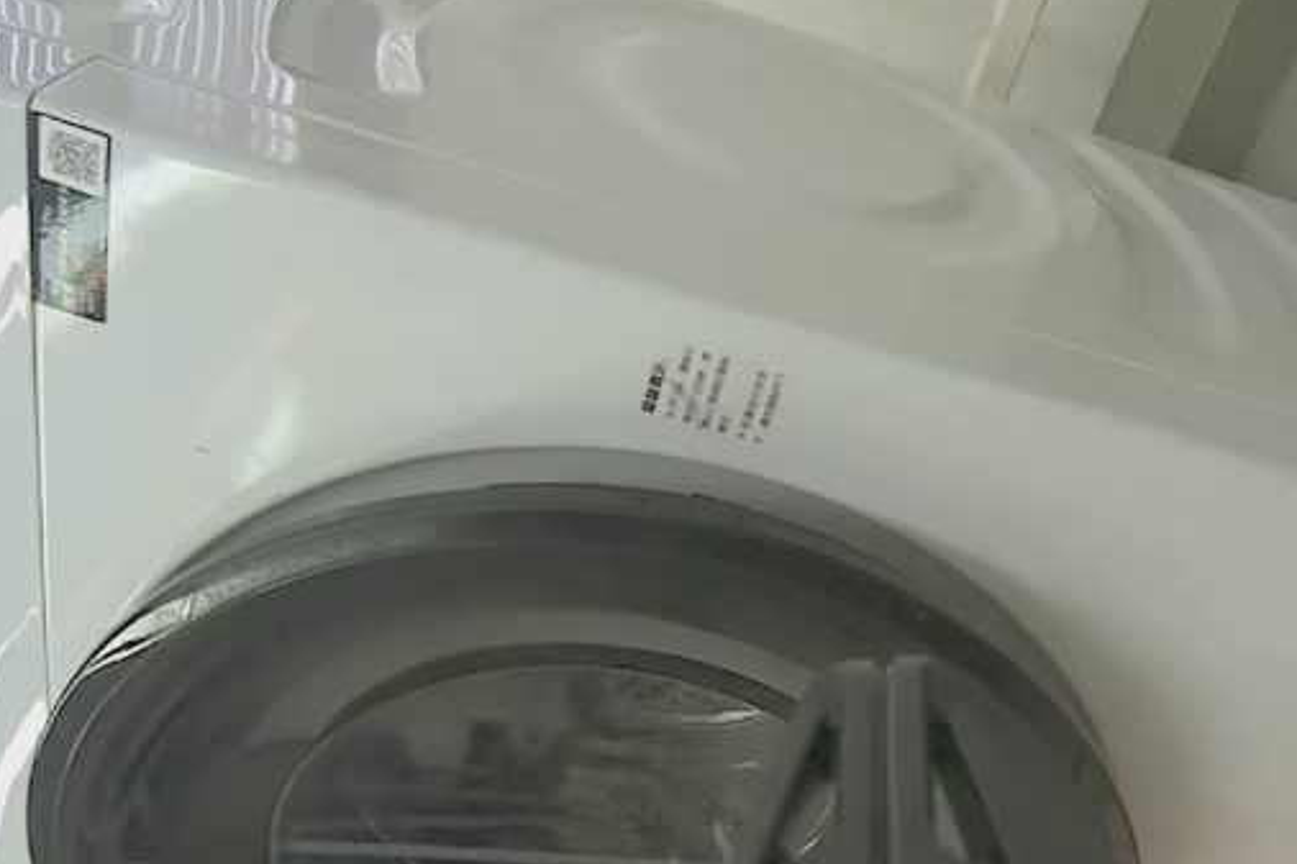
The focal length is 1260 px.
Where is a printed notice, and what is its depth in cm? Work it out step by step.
Position in the image: (713, 398)
Edges: (647, 373), (778, 416)
Size in pixels = sqrt((778 - 647)^2 + (416 - 373)^2) = 138 px
Physical size ≈ 4.8 cm
Depth = focal length * physical size / size in pixels = 1260 * 4.8 / 138 = 43.8 cm
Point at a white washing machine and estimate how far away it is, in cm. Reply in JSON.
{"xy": [419, 360], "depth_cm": 43.5}
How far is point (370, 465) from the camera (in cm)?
45.2
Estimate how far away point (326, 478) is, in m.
0.454
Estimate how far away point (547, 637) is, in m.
0.461
